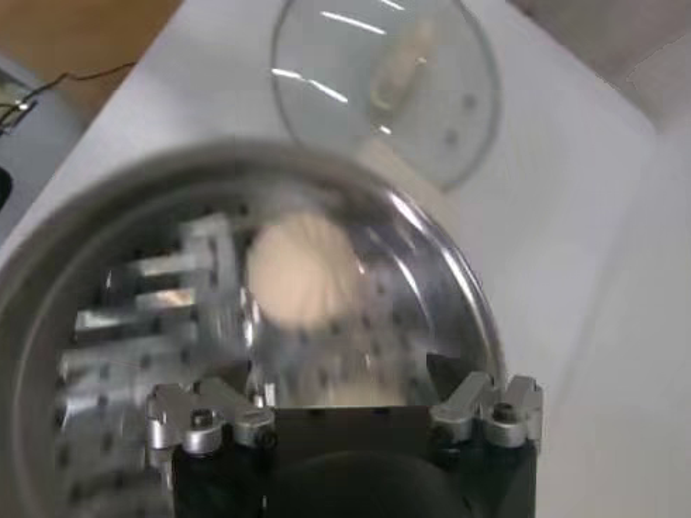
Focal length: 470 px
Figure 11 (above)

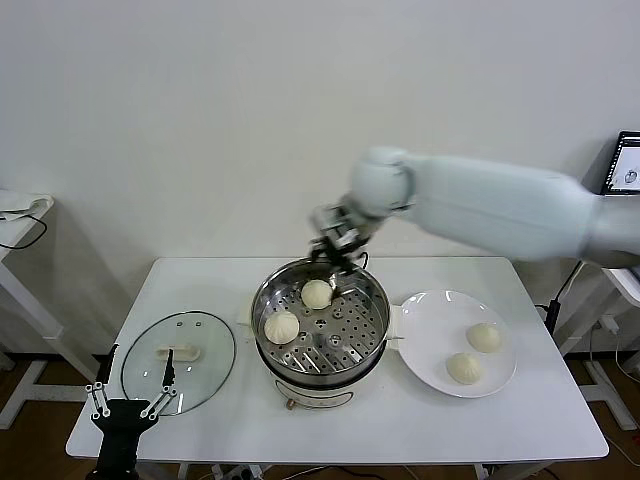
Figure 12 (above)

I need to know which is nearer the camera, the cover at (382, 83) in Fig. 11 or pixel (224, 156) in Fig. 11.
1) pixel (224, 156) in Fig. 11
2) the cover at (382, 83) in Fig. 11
1) pixel (224, 156) in Fig. 11
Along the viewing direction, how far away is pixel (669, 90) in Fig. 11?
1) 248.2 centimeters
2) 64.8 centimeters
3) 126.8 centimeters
2) 64.8 centimeters
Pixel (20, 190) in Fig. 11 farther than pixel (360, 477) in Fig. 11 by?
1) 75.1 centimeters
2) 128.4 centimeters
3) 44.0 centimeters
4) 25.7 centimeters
1) 75.1 centimeters
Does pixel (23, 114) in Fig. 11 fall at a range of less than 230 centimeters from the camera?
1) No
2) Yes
2) Yes
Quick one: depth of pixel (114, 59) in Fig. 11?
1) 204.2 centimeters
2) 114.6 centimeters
2) 114.6 centimeters
